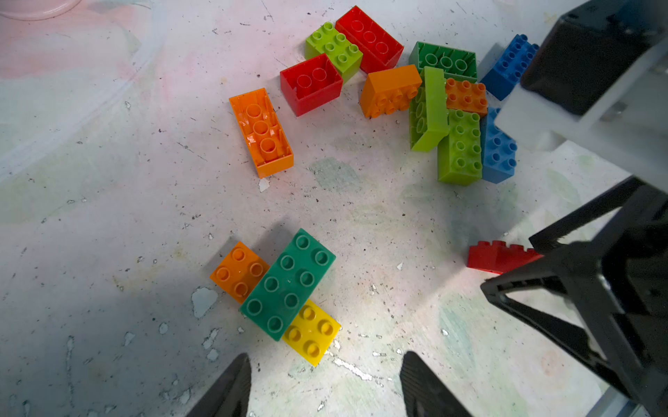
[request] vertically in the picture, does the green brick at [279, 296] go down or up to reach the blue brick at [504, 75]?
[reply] Up
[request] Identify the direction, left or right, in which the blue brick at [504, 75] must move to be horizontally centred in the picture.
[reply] Left
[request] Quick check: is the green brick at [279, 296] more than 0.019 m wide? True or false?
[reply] True
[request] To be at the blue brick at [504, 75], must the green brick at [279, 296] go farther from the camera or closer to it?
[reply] Farther
